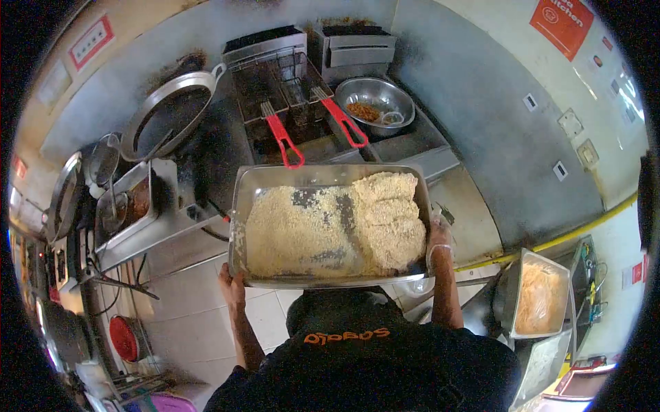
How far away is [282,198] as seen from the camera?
0.616 metres

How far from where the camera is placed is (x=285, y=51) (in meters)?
0.749

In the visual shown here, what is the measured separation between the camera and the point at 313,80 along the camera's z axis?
2.721ft

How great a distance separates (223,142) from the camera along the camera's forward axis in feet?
2.442

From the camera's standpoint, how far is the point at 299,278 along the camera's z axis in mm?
527

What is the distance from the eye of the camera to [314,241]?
0.580 m

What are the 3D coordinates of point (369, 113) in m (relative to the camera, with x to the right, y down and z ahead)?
(0.186, -0.452, 0.989)

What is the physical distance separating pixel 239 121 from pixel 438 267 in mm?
847

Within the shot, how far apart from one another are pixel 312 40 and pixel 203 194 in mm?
836

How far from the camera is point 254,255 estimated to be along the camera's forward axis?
1.758 feet

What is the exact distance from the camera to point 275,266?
0.539 meters

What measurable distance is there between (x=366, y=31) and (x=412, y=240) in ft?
3.245

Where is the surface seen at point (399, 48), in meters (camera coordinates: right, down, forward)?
(0.345, -0.799, 0.837)

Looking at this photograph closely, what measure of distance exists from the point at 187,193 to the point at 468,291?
2.758 meters

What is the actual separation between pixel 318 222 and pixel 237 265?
0.256m

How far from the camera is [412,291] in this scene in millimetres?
1121

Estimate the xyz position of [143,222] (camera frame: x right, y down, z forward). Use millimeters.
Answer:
(-810, 84, 629)

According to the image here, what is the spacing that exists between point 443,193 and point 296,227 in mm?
941
